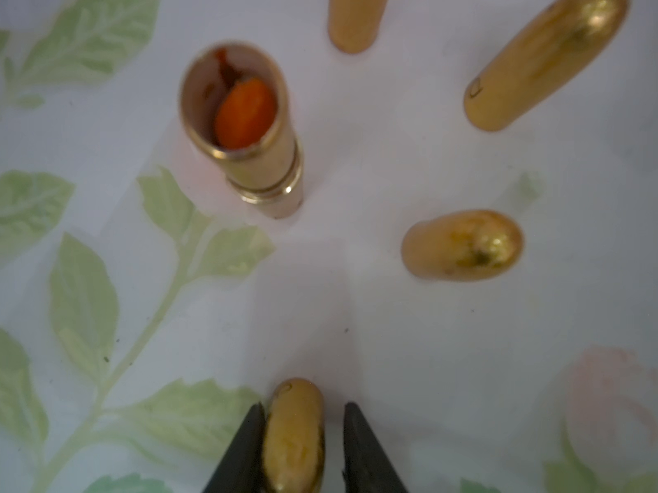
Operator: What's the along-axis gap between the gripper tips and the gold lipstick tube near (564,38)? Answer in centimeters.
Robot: 1.7
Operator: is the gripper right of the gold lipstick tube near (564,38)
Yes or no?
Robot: No.
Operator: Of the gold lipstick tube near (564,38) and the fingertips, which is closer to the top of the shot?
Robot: The gold lipstick tube near (564,38).
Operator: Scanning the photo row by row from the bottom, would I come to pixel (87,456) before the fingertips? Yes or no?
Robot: Yes.
